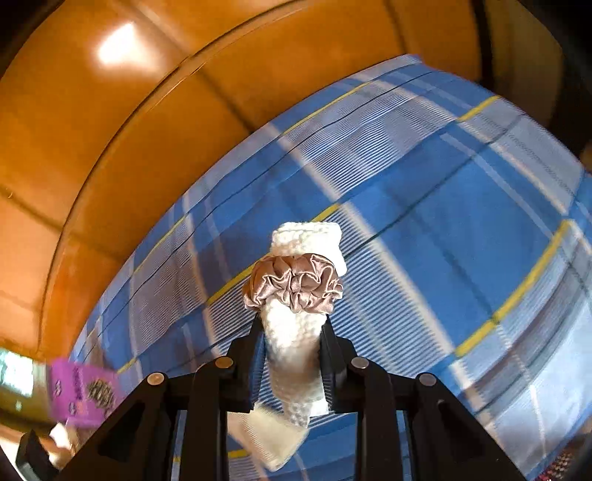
Okay, the white knitted roll at (296, 355) versus the blue plaid bedspread at (462, 229): which one's closer to the camera?
[a] the blue plaid bedspread
[b] the white knitted roll
b

Tell me if the spot at pixel (345, 410) is beyond 100 millimeters from the camera.
[a] Yes
[b] No
b

Estimate depth: the spot at pixel (353, 424).
[a] 123 millimeters
[b] 31 millimeters
[c] 62 millimeters
a

Is distance camera to the spot at pixel (431, 335) smaller than 300 millimeters?
[a] Yes
[b] No
a

